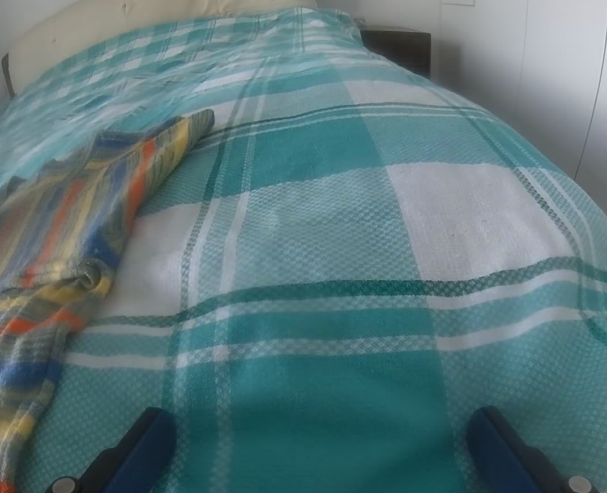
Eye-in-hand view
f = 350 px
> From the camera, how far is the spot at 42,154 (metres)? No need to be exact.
About 0.39 metres from the camera.
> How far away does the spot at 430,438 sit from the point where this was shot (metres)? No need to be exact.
The depth is 0.09 metres.
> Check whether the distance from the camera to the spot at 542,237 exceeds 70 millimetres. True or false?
true
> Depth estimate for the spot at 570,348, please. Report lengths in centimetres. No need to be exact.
Approximately 10 centimetres.
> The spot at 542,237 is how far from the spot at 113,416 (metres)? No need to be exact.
Looks like 0.19 metres.
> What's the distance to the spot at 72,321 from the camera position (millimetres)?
About 133 millimetres from the camera.
